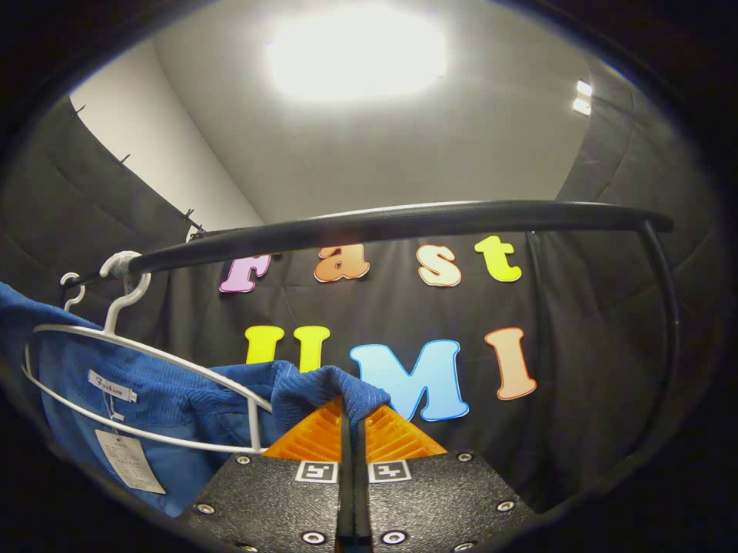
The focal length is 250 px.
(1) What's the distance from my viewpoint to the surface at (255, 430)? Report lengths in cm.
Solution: 14.9
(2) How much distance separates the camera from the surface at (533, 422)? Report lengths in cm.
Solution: 57.4
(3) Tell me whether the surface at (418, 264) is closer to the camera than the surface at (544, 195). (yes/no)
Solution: Yes.
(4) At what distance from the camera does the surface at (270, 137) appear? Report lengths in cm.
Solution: 165.2
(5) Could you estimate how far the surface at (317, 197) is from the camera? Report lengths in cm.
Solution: 251.2
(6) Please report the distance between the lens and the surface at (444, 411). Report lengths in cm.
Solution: 61.6
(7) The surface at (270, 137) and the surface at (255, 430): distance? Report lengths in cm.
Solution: 223.7
